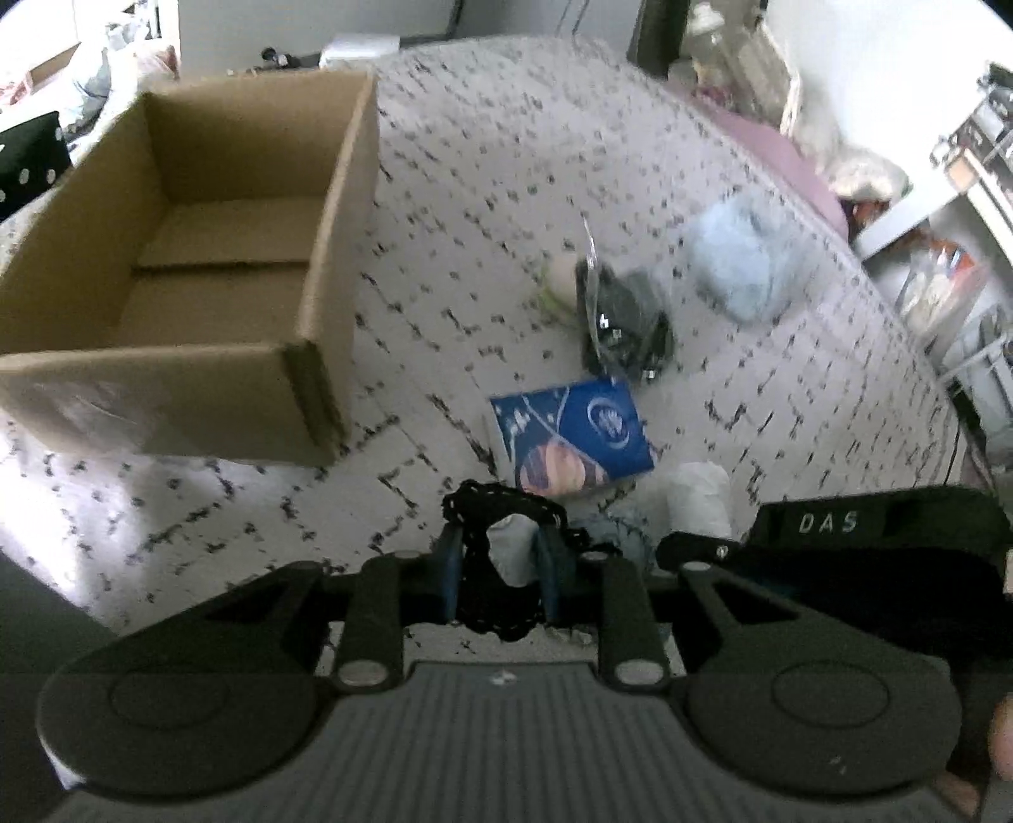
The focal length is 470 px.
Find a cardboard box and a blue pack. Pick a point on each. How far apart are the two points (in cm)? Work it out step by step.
Cardboard box: at (177, 307), depth ≈ 21.5 cm
Blue pack: at (568, 438), depth ≈ 21.3 cm
Gap across the image ≈ 22.6 cm
Depth gap = 21.5 - 21.3 = 0.2 cm
Total distance = sqrt(gap across the image^2 + depth gap^2) = sqrt(22.6^2 + 0.2^2) = 22.6 cm
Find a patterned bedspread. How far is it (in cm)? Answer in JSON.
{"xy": [504, 138], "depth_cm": 34.8}
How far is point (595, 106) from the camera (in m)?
0.407
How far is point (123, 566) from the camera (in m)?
0.159
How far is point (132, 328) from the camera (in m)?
0.203
